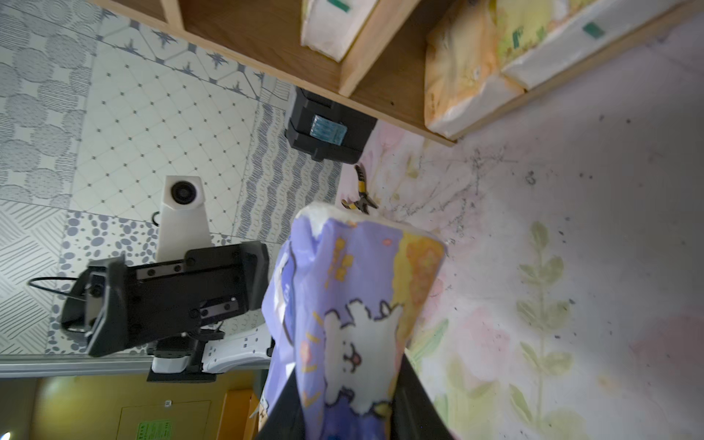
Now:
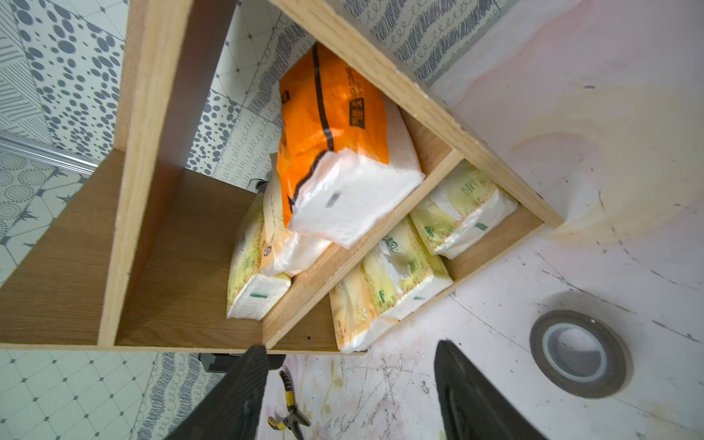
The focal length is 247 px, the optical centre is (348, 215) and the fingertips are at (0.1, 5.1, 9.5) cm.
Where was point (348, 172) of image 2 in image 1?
out of view
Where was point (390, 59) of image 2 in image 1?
out of view
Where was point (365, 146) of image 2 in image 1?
out of view
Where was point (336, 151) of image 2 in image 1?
out of view
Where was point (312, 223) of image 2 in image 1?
out of view
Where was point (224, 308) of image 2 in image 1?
[298, 31]
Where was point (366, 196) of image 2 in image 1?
out of view
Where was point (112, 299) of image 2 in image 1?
out of view
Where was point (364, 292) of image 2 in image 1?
[484, 40]
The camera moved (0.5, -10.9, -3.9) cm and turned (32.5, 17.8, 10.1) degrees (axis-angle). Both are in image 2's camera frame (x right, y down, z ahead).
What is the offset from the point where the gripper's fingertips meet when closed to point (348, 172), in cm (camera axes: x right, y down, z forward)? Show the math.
Same point in image 1: out of view, so can't triangulate
Depth ≈ 14.1 cm
Right of the camera ≈ 0.0 cm
Down from the camera ≈ -2.3 cm
Offset = (right, down, depth) - fingertips = (0.0, -2.3, 14.1) - (0.1, 5.1, 9.5) = (-0.1, -7.4, 4.6) cm
Between the fingers? no
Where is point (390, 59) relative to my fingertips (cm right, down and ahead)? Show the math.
Same point in image 1: out of view, so can't triangulate
Depth ≈ 11.2 cm
Right of the camera ≈ 1.9 cm
Down from the camera ≈ -6.6 cm
Offset = (right, down, depth) - fingertips = (1.9, -6.6, 11.2) - (0.1, 5.1, 9.5) = (1.8, -11.7, 1.7) cm
Between the fingers? no
